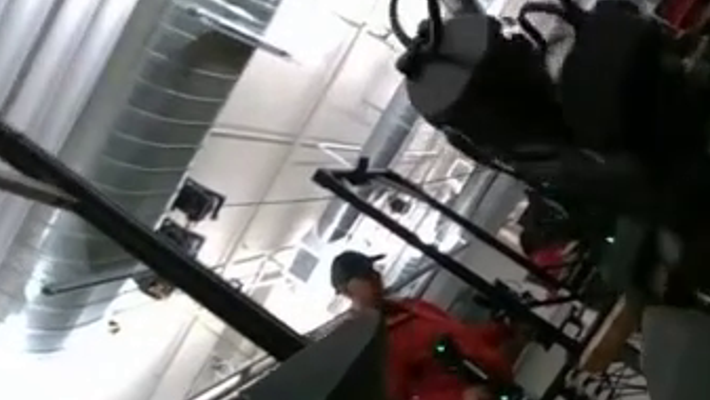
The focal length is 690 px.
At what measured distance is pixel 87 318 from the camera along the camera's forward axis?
3.442m

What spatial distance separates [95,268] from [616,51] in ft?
10.859

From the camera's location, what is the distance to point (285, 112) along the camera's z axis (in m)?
4.276

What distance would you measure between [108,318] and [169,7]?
1649 mm

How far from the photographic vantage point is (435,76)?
1.245 feet

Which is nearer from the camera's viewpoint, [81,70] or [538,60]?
[538,60]

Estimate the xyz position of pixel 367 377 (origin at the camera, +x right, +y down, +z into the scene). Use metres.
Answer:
(0.002, 0.024, 0.090)

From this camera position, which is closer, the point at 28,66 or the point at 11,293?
the point at 28,66

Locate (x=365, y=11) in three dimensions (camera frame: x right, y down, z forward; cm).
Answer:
(8.4, -118.8, 440.6)

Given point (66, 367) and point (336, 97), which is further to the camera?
point (336, 97)

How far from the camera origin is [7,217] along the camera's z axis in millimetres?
2882

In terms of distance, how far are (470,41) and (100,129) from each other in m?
2.618

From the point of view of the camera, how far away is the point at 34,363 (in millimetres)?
3356

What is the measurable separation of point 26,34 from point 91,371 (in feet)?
6.463

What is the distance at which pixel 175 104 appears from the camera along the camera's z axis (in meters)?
2.994

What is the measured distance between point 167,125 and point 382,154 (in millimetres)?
2270

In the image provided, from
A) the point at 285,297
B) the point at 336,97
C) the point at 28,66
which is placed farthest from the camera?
the point at 285,297

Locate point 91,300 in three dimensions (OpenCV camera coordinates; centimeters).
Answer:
(-121.5, 47.4, 340.7)

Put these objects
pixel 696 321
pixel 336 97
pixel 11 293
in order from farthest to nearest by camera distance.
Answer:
1. pixel 336 97
2. pixel 11 293
3. pixel 696 321

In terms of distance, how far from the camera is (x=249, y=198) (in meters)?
4.405

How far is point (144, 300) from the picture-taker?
3832 millimetres

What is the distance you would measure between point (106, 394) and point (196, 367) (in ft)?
2.348

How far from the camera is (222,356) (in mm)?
4747
